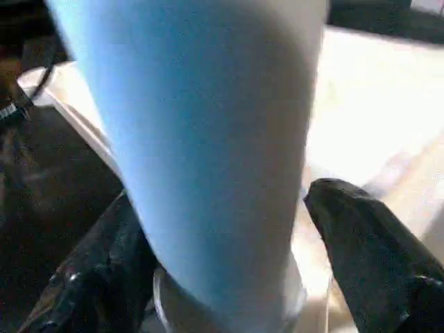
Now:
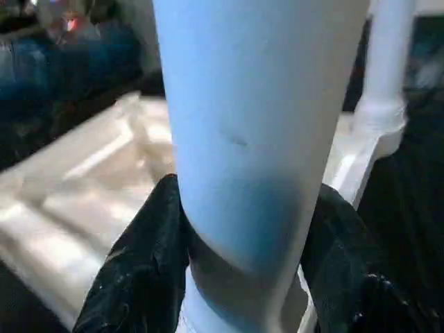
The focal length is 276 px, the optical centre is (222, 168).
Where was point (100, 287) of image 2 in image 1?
on the gripper
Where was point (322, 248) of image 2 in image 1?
on the gripper
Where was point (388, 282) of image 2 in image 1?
on the gripper
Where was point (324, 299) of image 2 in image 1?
on the gripper
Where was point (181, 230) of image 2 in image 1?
on the gripper
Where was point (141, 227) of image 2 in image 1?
on the gripper
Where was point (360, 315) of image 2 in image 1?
on the gripper
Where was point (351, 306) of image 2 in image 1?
on the gripper
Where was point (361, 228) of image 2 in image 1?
on the gripper
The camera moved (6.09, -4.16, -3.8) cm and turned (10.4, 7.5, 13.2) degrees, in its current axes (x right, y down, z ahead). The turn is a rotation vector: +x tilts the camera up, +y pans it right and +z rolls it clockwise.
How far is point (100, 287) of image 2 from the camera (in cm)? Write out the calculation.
Same point in image 1: it moves with the camera, so can't triangulate
Estimated depth ≈ 5.7 cm
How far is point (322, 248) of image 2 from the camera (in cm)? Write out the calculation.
Same point in image 1: it moves with the camera, so can't triangulate
Estimated depth ≈ 7.7 cm
